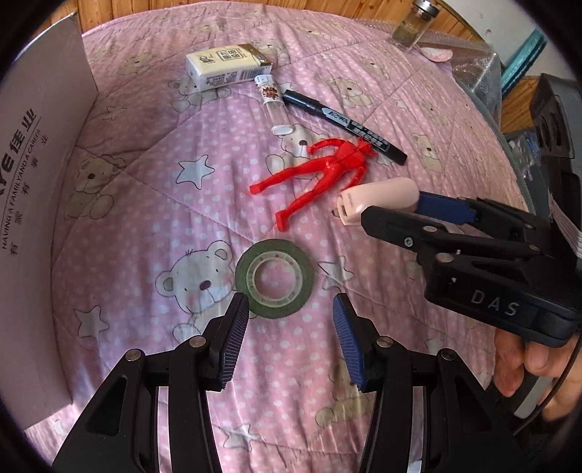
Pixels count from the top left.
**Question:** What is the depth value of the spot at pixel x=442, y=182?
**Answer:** 21.6 centimeters

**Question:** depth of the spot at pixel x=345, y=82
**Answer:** 22.5 centimeters

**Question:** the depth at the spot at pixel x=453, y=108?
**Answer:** 31.7 centimeters

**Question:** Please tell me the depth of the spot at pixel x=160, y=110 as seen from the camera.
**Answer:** 15.1 centimeters

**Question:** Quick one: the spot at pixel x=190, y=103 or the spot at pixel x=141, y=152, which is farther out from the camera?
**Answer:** the spot at pixel x=190, y=103

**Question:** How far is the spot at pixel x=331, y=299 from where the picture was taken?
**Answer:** 14.5 centimeters

